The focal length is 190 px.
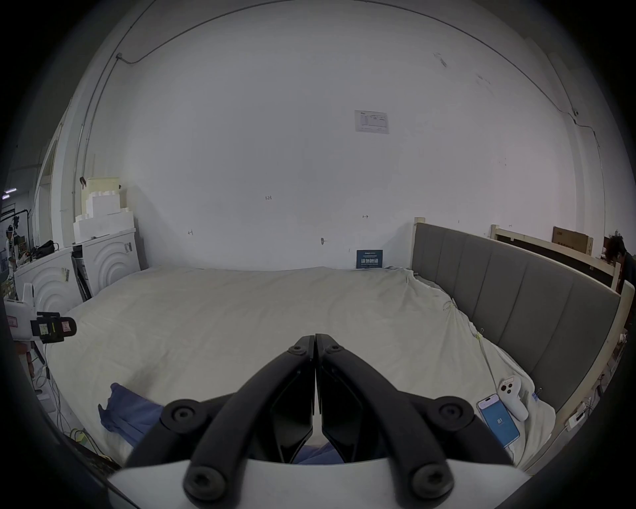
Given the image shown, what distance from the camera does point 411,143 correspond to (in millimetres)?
1019

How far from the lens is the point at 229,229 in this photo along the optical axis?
1187mm

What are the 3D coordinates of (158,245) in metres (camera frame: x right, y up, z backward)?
(-1.370, 0.087, -1.226)

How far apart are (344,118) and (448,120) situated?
81.1 centimetres

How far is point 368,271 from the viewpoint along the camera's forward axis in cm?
110.6

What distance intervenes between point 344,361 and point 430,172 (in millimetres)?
1390

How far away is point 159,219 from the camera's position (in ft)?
3.839

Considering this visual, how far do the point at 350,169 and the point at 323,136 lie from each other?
28.2 centimetres

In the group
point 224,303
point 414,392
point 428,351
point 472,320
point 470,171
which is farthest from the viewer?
point 470,171

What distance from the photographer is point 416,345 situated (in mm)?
463

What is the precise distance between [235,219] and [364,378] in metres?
1.281

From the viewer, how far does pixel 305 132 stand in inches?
40.32

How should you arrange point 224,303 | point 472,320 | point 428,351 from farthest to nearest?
point 224,303
point 472,320
point 428,351

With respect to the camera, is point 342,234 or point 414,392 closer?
point 414,392

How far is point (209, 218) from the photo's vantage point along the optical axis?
117.0 centimetres

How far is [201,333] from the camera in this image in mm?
521

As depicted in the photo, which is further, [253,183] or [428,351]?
[253,183]

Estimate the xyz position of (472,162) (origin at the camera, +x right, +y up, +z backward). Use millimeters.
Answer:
(1193, 720, -1014)

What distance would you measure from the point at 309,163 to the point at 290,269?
27.63 inches

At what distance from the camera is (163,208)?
1.147 meters

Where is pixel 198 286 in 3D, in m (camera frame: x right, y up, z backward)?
(-0.648, -0.171, -0.880)

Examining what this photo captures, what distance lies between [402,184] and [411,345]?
3.276 ft

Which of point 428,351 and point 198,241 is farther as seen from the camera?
point 198,241
